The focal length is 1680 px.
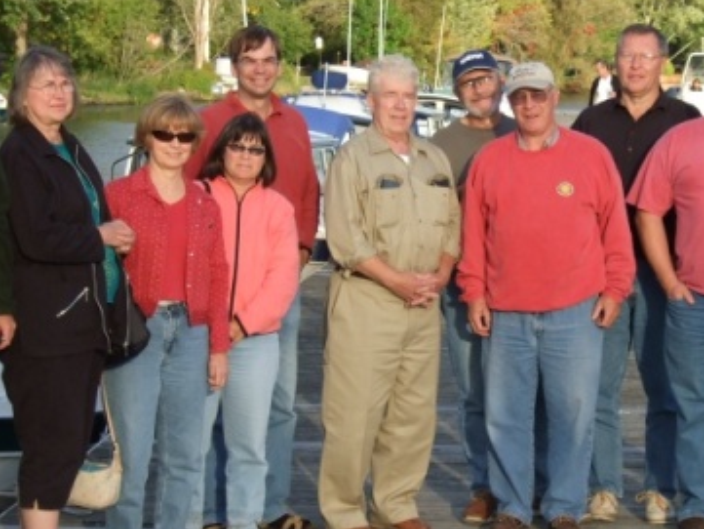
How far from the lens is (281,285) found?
658 cm

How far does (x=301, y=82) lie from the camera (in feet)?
221

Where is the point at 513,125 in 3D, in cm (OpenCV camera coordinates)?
(72, -62, 749)

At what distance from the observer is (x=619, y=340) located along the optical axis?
7372mm

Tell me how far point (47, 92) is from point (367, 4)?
214 feet

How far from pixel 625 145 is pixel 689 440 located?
1.31 m

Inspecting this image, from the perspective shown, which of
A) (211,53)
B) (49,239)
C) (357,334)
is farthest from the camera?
(211,53)

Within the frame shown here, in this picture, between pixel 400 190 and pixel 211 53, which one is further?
pixel 211 53

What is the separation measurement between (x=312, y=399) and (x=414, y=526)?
3.76 m

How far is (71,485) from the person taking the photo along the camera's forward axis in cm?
600

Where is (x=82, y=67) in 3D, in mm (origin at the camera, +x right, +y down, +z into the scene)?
(-10357, -7578, 64281)

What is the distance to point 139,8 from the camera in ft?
212

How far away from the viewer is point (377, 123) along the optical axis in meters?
6.77

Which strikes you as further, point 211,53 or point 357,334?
point 211,53

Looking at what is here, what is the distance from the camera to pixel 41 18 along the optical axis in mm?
59918

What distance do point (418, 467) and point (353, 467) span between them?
0.33m

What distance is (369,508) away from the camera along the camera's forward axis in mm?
7403

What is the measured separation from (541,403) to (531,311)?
54 cm

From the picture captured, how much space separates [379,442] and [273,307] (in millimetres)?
894

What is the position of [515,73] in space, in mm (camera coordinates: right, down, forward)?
(680, -794, 6964)

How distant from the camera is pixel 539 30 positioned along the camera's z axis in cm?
7899

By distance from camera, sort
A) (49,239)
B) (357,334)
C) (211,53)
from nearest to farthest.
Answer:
(49,239) < (357,334) < (211,53)
